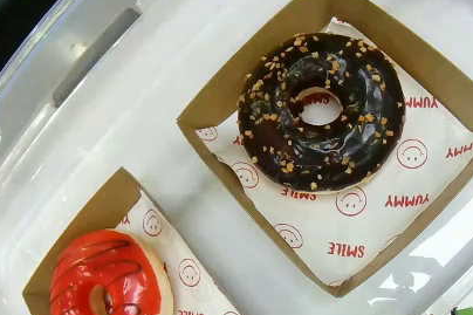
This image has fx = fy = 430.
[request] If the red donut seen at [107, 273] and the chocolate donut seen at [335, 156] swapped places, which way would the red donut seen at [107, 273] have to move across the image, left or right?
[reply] right
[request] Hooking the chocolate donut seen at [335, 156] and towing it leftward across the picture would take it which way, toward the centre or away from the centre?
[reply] toward the centre
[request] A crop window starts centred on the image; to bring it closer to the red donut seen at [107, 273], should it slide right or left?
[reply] left
